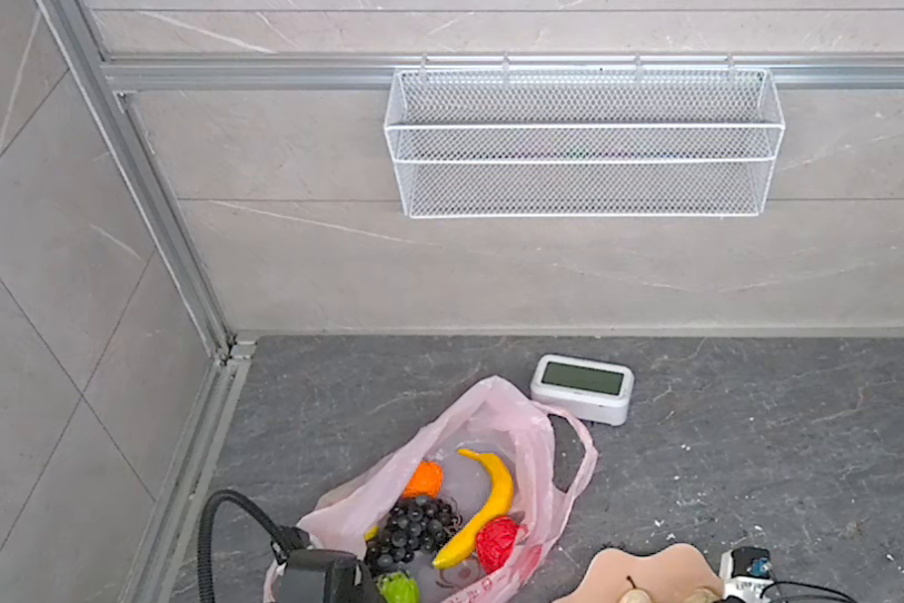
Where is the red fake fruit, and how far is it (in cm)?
(493, 539), 93.3 cm
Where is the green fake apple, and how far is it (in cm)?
(403, 593), 89.5 cm
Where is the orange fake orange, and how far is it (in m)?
(427, 481), 1.006 m
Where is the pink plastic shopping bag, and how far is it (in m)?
(545, 458), 0.949 m
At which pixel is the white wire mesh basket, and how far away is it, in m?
(509, 151), 1.026 m
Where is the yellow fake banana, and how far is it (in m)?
(493, 510), 1.000 m
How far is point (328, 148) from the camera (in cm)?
103.0
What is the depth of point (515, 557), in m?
0.889
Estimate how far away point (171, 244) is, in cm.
109.6
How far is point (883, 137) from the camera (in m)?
1.023
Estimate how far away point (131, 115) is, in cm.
98.4
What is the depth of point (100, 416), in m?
0.964
